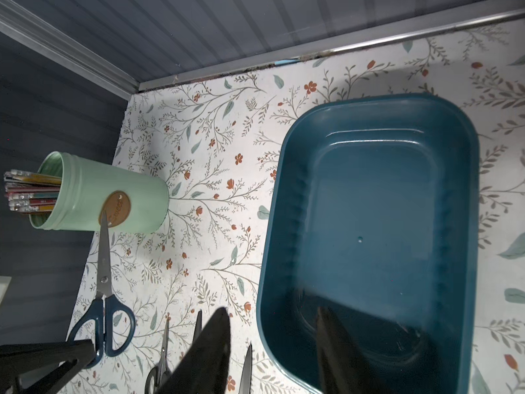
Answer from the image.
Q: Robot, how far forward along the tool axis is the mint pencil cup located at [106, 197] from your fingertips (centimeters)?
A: 23 cm
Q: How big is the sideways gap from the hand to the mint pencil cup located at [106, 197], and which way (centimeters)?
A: left: 26 cm
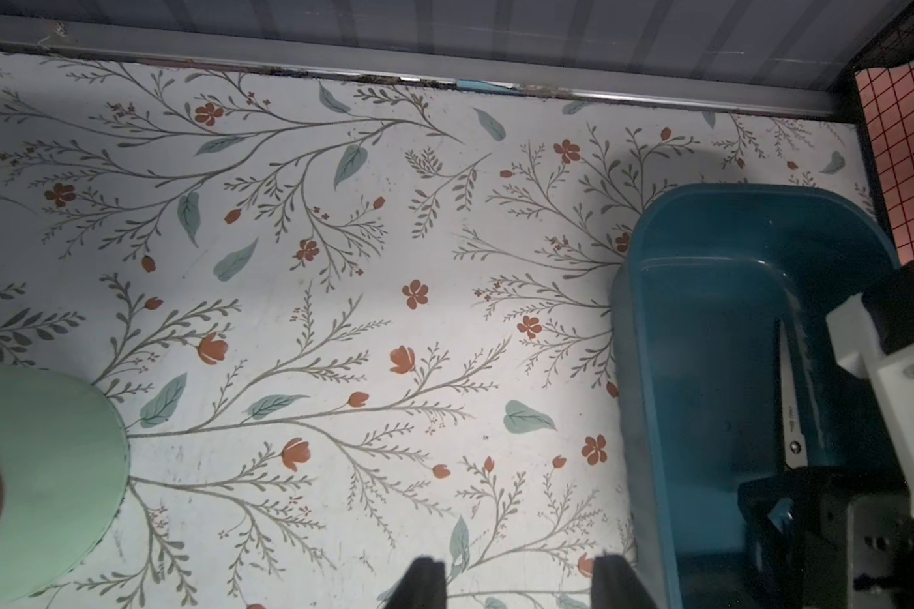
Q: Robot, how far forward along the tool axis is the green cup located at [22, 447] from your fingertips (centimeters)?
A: 8 cm
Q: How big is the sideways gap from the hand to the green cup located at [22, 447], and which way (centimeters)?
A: left: 20 cm
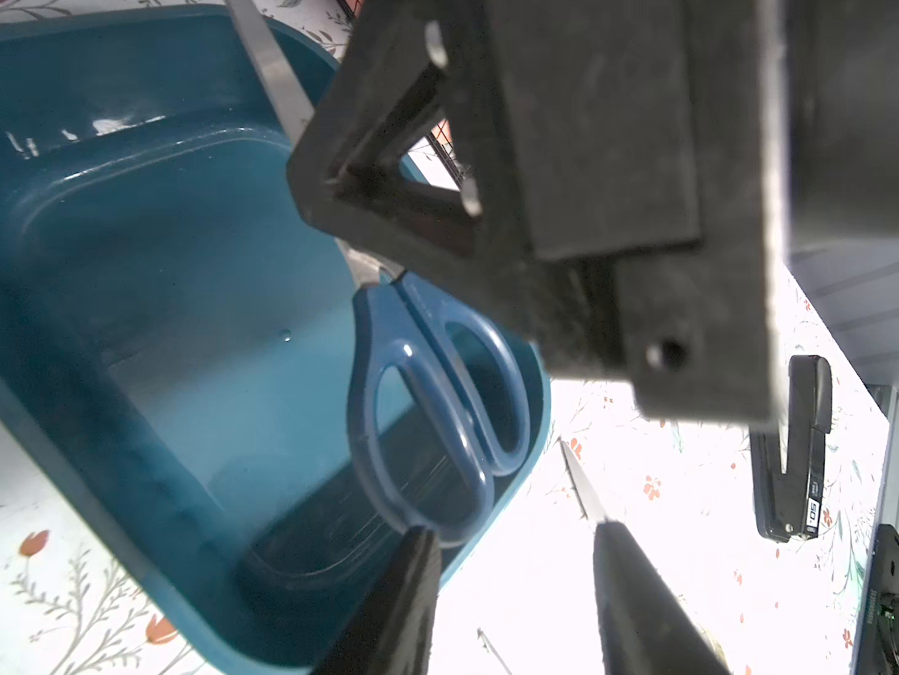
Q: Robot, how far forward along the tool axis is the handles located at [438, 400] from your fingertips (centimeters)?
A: 3 cm
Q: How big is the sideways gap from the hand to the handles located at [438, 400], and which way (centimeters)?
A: left: 2 cm
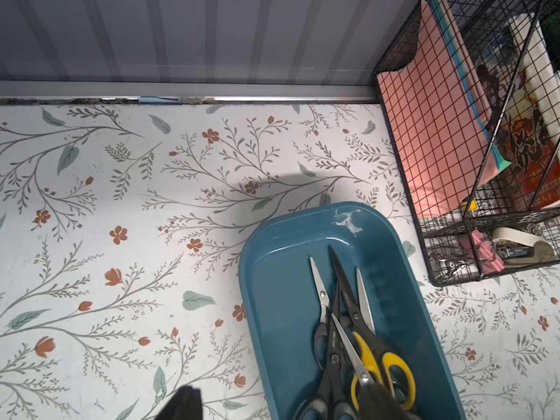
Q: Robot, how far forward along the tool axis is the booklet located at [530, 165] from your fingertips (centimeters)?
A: 26 cm
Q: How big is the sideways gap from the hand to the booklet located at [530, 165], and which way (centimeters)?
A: right: 29 cm
